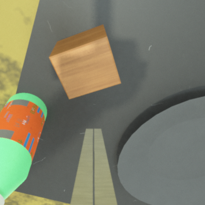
Operator: what depth is the block seen at [85, 62] at
Give it in inches. A rough figure will do. Answer in a sentence.
Robot: The estimated depth of the block seen at [85, 62] from the camera is 6 inches.
Operator: Please determine whether the bottle seen at [5, 151] is closer to the camera than the plate seen at [179, 155]. True or false?
Robot: true
Operator: Checking: how far is the spot at pixel [197, 162] from my camera right now, in inches? A rough figure will do. Answer in a sentence.
Robot: From the viewpoint of this photo, the spot at pixel [197, 162] is 12 inches away.
Operator: what is distance of the spot at pixel [13, 3] to the camera
Give it in inches. A rough figure will do. Answer in a sentence.
Robot: The distance between the lens and the spot at pixel [13, 3] is 7 inches.
